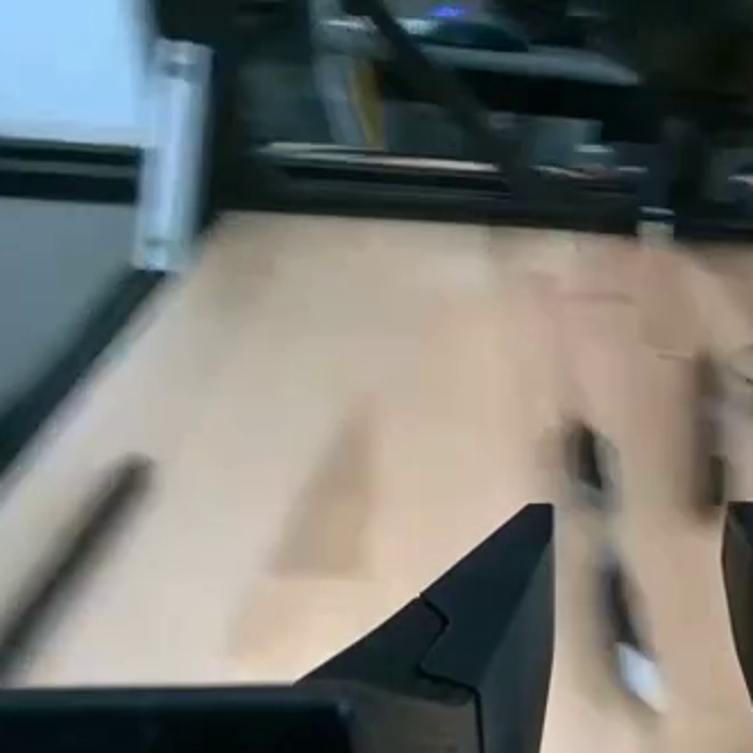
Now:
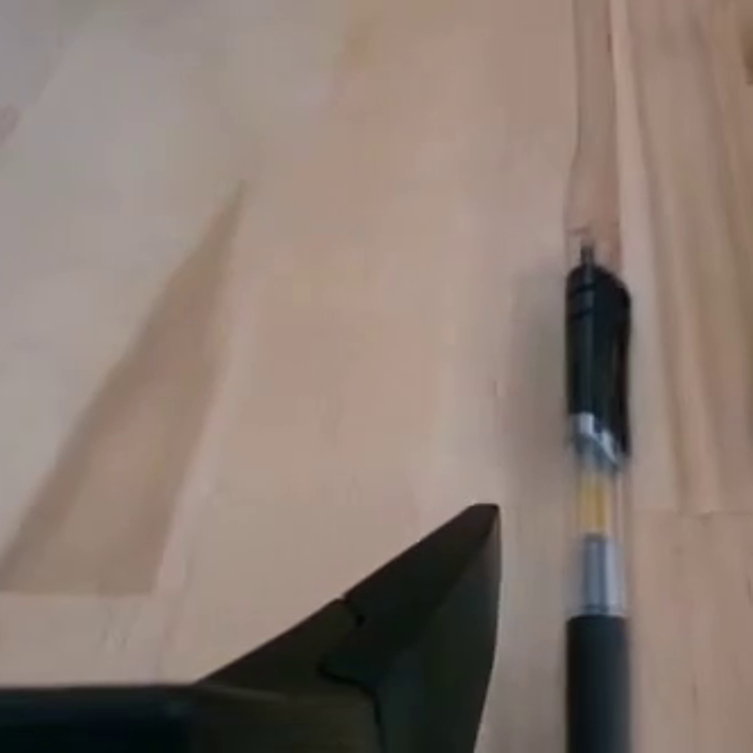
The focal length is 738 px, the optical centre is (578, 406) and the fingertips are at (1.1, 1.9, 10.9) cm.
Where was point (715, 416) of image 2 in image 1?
[656, 498]
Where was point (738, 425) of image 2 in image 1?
[667, 505]
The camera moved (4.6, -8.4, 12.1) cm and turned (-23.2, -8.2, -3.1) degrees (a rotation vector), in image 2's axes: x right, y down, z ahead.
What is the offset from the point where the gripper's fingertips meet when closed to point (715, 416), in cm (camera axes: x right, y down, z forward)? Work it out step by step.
Same point in image 1: (656, 498)
Lens distortion: small
With the camera's turn undone = (656, 498) rotated by (23.2, 8.2, 3.1) degrees = (774, 199)
Disparity in y = 199 - 416 = -217 px
Pixels from centre = 199 - 406 = -207 px
Depth = (focal length * move down - pixels from centre * move ahead) / disparity = (738 * (-8.4) - (-207) * 12.1) / (-217) = (-6199.2 - (-2504.7)) / (-217) = -3694.5 / (-217) = 17.0 cm
Right of the camera = (x - centre x) * depth / focal length = (715 - 578) * 17.0 / 738 = 3.2 cm
Down from the camera = (y - centre y) * depth / focal length = (416 - 406) * 17.0 / 738 = 0.2 cm
From the fingertips = (right, down, depth) - fingertips = (3.2, 0.2, 17.0) - (1.1, 1.9, 10.9) = (2.1, -1.7, 6.1) cm
Would the fingertips close on that exact spot? no
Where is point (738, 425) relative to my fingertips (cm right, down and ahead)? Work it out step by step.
Same point in image 1: (667, 505)
Lens distortion: small
With the camera's turn undone = (667, 505) rotated by (23.2, 8.2, 3.1) degrees = (785, 207)
Disparity in y = 207 - 425 = -218 px
Pixels from centre = 207 - 406 = -199 px
Depth = (focal length * move down - pixels from centre * move ahead) / disparity = (738 * (-8.4) - (-199) * 12.1) / (-218) = (-6199.2 - (-2407.9)) / (-218) = -3791.3 / (-218) = 17.4 cm
Right of the camera = (x - centre x) * depth / focal length = (738 - 578) * 17.4 / 738 = 3.8 cm
Down from the camera = (y - centre y) * depth / focal length = (425 - 406) * 17.4 / 738 = 0.4 cm
From the fingertips = (right, down, depth) - fingertips = (3.8, 0.4, 17.4) - (1.1, 1.9, 10.9) = (2.7, -1.5, 6.5) cm
Would the fingertips close on that exact spot? no
